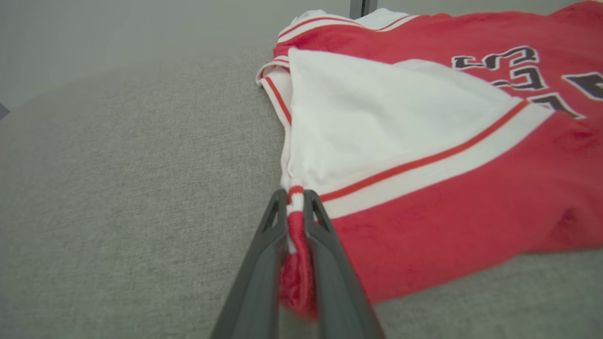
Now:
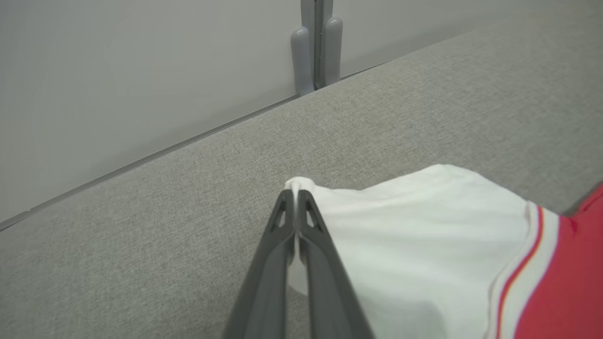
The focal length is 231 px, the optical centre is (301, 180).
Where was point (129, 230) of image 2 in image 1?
[215, 47]
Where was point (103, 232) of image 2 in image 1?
[200, 48]
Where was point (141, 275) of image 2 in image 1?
[214, 58]
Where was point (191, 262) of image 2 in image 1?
[244, 55]
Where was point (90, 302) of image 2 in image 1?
[182, 65]
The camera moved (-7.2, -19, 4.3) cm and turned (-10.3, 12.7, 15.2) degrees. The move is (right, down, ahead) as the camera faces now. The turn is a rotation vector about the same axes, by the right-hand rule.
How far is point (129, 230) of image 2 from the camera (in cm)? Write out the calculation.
In image 1: (215, 47)
Lens distortion: small
Corrected for the turn = (215, 47) rotated by (10.3, -12.7, -15.2) degrees = (83, 3)
Shift in y = 3 - 230 = -227 px
Pixels from centre = 3 - 180 = -177 px
Depth = (focal length * move down - pixels from centre * move ahead) / shift = (231 * (-19) - (-177) * 4.3) / (-227) = (-4389 - (-761.1)) / (-227) = -3627.9 / (-227) = 16.0 cm
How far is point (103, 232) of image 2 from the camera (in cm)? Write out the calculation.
In image 1: (200, 48)
Lens distortion: too large to triangulate
Depth ~ 15.8 cm
